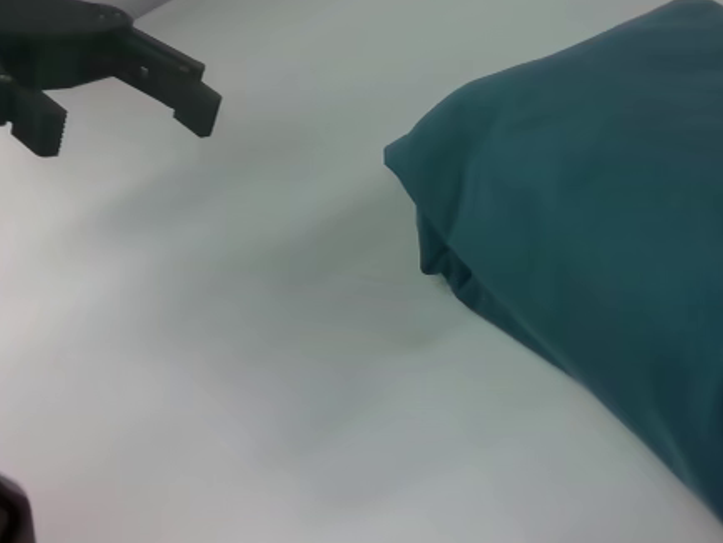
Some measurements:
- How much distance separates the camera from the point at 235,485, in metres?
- 0.432 metres.
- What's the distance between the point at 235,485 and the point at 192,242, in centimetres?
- 18.1 centimetres.
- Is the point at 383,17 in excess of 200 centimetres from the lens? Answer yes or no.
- No.
